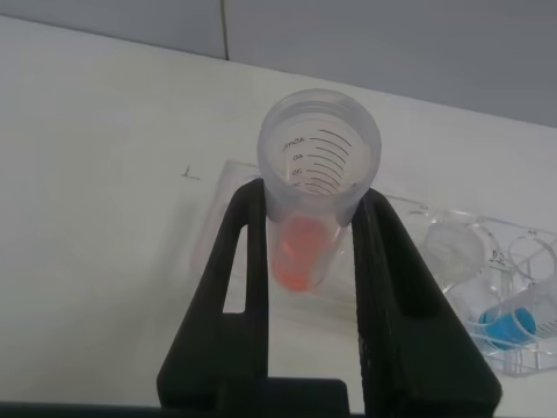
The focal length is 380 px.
How far away does the point at (x=230, y=232) sit from the point where this was shot? Report lengths in millimeters. No need to be exact. Just the number. 105
Who is nearer to the camera, the point at (x=391, y=395) or the point at (x=521, y=63)? point at (x=391, y=395)
Find the distance between the point at (x=519, y=21) and the camera. Report lengths in millimeters. No need to be exact. Just the number. 310
How far back from the lens is the point at (x=548, y=283)? Report lengths in millimeters. No need to be exact. Just the number. 203
What distance is the point at (x=117, y=326) from the camera at? Report lengths in millimeters. No need to be exact. Just the number. 270
Tell me if the point at (x=357, y=137) is beyond 200 millimeters from the camera. no
